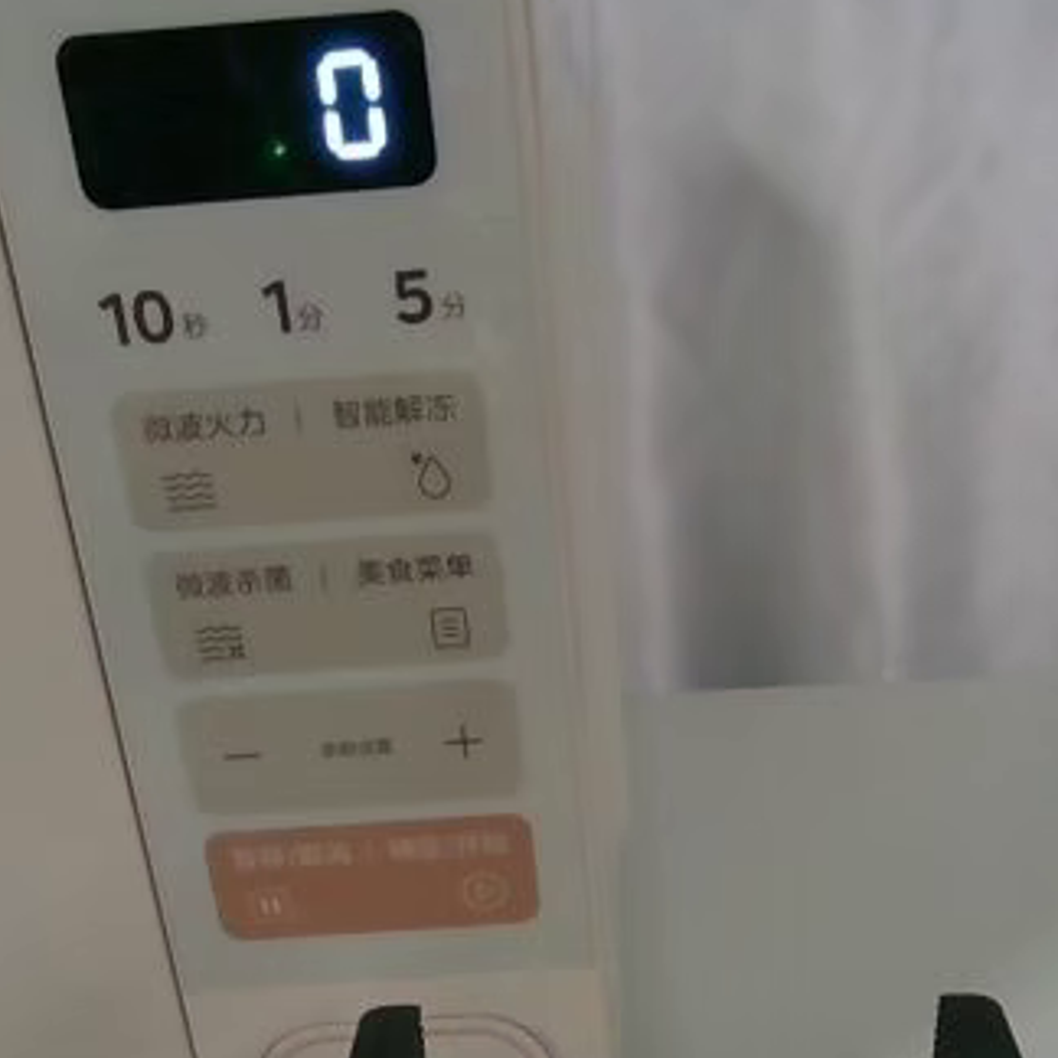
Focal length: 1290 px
What's the overall length of the orange key at pixel x=367, y=873?
[a] 0.060 metres
[b] 0.102 metres
a

